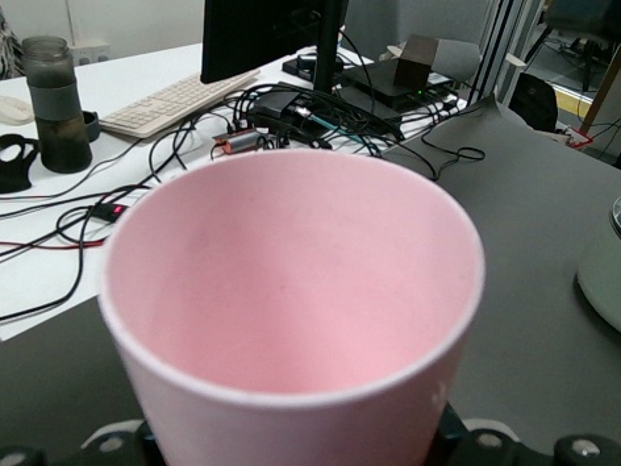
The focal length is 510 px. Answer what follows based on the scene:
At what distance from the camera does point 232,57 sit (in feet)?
2.963

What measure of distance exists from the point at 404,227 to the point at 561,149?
1.221 metres

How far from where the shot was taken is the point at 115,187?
0.872 metres

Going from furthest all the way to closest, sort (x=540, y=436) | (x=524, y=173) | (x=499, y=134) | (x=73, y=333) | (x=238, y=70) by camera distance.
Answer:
1. (x=499, y=134)
2. (x=524, y=173)
3. (x=238, y=70)
4. (x=73, y=333)
5. (x=540, y=436)

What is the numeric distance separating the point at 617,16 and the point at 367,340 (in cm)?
21.8

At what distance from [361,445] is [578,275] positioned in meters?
0.830

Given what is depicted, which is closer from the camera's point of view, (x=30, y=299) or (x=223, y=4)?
(x=30, y=299)

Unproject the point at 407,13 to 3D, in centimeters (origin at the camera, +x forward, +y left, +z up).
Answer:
(208.0, -40.5, 91.7)

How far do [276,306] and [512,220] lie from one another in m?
0.869

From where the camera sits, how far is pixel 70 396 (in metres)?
0.566

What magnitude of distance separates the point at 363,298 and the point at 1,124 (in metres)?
1.057

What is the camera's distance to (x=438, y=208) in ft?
0.376

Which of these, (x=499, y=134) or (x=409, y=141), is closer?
(x=409, y=141)

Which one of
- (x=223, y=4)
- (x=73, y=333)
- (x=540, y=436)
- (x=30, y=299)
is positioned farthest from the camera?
(x=223, y=4)

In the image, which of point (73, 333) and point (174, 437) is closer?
point (174, 437)

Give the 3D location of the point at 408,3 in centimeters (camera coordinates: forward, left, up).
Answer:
(207.0, -40.9, 95.7)

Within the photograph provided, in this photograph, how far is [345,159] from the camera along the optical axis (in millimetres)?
125

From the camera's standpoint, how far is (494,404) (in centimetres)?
60.9

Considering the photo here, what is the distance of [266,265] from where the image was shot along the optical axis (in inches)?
5.34

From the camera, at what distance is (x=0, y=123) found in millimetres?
989

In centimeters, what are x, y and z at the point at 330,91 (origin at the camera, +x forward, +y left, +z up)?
(107.6, -4.4, 30.1)

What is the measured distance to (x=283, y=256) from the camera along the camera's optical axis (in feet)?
0.447

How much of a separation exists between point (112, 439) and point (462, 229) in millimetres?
91
